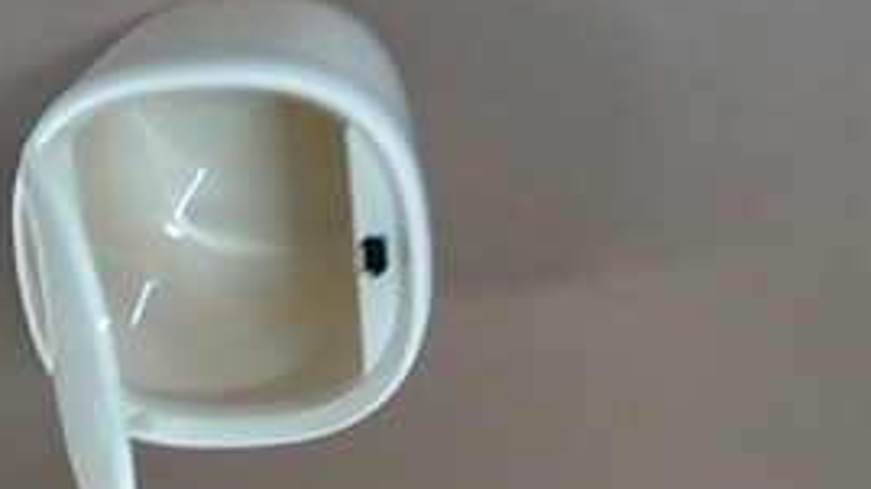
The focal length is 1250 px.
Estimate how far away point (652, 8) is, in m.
0.489
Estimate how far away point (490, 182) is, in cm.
51.8
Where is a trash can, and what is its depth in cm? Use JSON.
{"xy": [241, 244], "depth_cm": 50.0}
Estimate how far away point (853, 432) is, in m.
0.538
